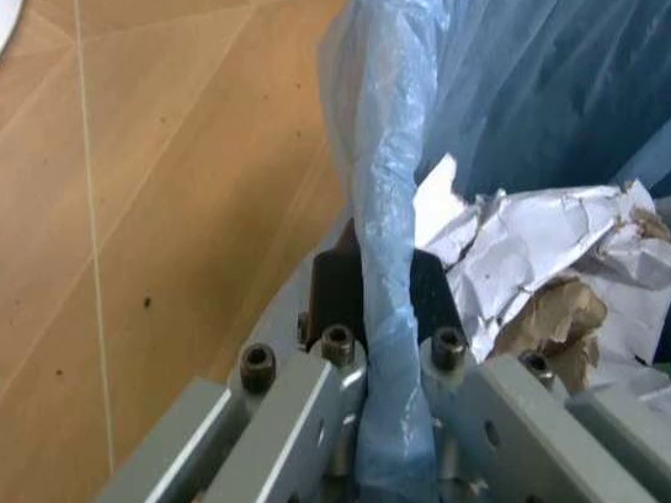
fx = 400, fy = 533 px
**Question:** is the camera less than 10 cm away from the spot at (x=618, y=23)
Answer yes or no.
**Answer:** No

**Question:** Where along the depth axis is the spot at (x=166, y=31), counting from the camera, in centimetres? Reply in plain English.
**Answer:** The spot at (x=166, y=31) lies at roughly 45.8 cm from the camera.

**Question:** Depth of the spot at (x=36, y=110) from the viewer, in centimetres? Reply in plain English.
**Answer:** The z-distance from the camera to the spot at (x=36, y=110) is 41.3 cm.

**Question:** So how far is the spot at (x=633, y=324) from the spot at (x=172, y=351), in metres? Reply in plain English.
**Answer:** The distance of the spot at (x=633, y=324) from the spot at (x=172, y=351) is about 0.341 m.

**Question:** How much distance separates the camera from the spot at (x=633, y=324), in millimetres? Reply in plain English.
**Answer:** The depth of the spot at (x=633, y=324) is 180 mm.

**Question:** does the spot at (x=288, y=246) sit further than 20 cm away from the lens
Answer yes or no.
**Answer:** Yes

